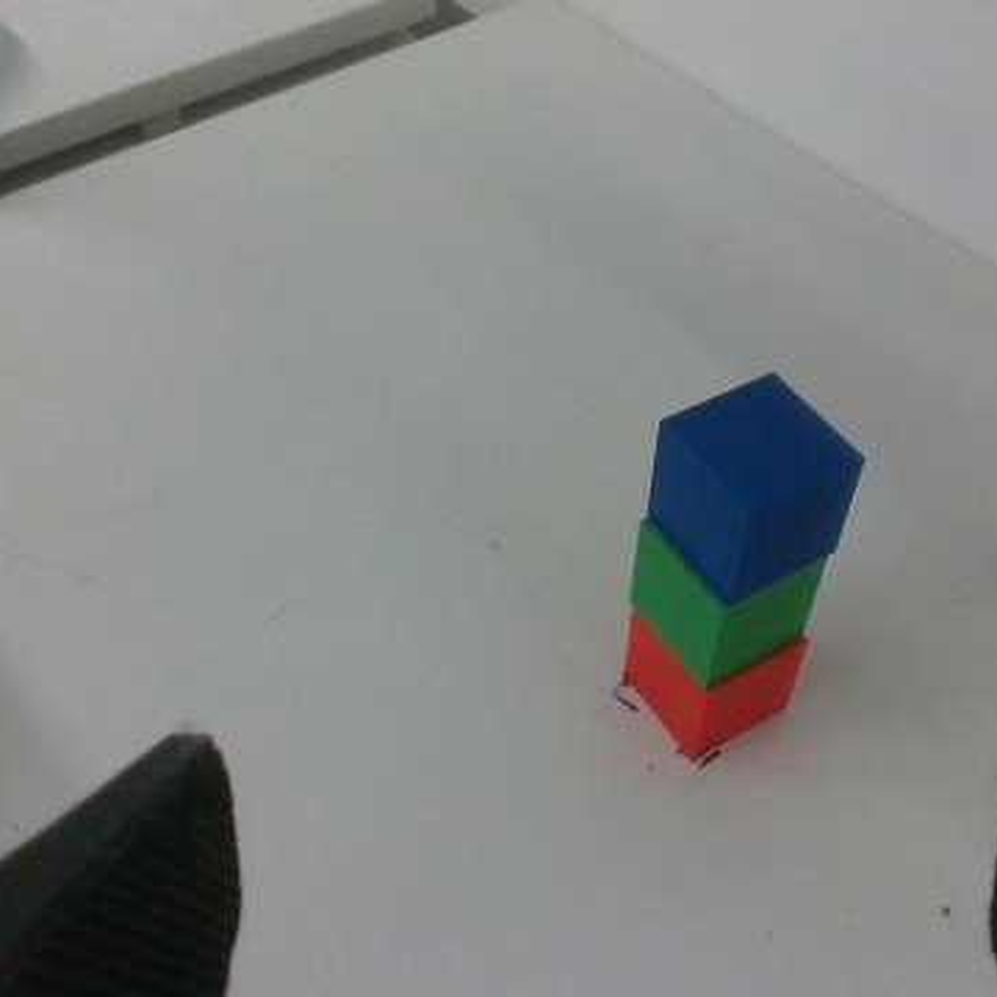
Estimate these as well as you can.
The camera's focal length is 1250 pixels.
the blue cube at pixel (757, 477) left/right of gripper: right
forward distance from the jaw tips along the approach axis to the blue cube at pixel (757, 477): 277mm
